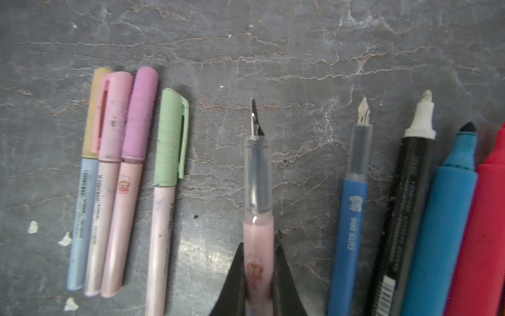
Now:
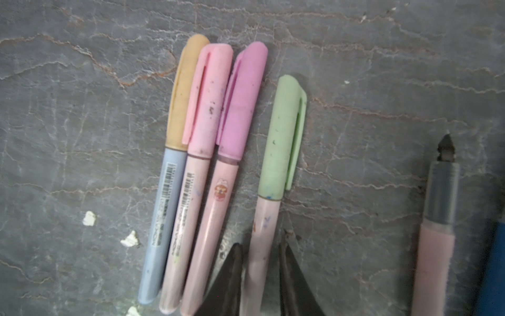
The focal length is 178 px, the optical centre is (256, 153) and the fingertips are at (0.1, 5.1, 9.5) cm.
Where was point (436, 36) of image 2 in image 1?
[284, 41]
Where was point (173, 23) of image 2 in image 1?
[92, 61]
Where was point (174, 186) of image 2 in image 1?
[90, 187]
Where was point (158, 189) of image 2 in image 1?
[78, 192]
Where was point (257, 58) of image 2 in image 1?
[145, 78]
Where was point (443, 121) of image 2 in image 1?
[296, 105]
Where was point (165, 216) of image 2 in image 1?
[84, 213]
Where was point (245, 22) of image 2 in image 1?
[143, 52]
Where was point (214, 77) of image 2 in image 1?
[113, 98]
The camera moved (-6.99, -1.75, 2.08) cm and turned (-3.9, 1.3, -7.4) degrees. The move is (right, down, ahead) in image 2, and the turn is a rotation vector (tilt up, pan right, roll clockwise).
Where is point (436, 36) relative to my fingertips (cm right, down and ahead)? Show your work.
Same point in image 1: (284, 41)
Lens distortion: small
With the camera's turn undone = (284, 41) rotated by (3.9, -1.3, 7.4) degrees = (297, 28)
Shift in x = 297 - 436 = -139 px
Pixels from centre = 297 - 256 = 41 px
Depth = (focal length × move right - pixels from centre × move ahead) / shift = (178 × (-6.99) - 41 × 2.08) / (-139) = (-1244.22 - 85.28) / (-139) = -1329.5 / (-139) = 9.6 cm
Right of the camera ≈ 9.7 cm
Down from the camera ≈ -5.9 cm
Offset = (right, down, depth) - fingertips = (9.7, -5.9, 9.6) - (0.1, 5.1, 9.5) = (9.6, -11.0, 0.1) cm
Between the fingers? no
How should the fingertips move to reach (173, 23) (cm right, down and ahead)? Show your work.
Same point in image 1: (92, 61)
Lens distortion: small
With the camera's turn undone = (92, 61) rotated by (3.9, -1.3, 7.4) degrees = (92, 20)
Shift in x = 92 - 173 = -81 px
Pixels from centre = 92 - 256 = -164 px
Depth = (focal length × move right - pixels from centre × move ahead) / shift = (178 × (-6.99) - (-164) × 2.08) / (-81) = (-1244.22 - (-341.12)) / (-81) = -903.1 / (-81) = 11.1 cm
Right of the camera ≈ -5.2 cm
Down from the camera ≈ -7.6 cm
Offset = (right, down, depth) - fingertips = (-5.2, -7.6, 11.1) - (0.1, 5.1, 9.5) = (-5.3, -12.7, 1.6) cm
Between the fingers? no
